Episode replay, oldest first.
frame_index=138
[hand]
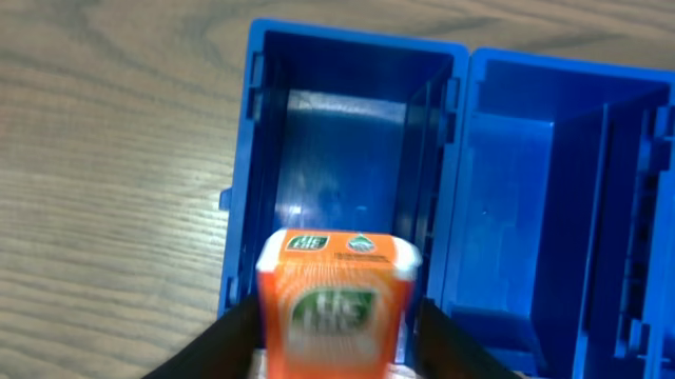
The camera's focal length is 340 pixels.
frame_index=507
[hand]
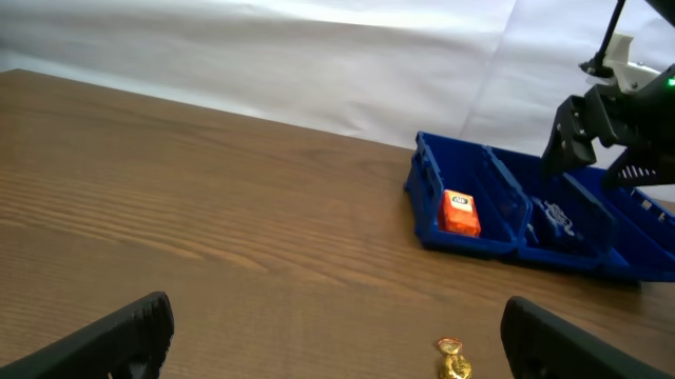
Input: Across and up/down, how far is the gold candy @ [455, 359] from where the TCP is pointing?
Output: Just 9.1 cm to the right and 16.4 cm down.
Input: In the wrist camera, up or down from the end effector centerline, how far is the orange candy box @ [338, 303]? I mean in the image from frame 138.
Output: 1.4 cm up.
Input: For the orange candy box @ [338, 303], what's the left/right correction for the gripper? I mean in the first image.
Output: Estimate: 0.2 cm to the right.
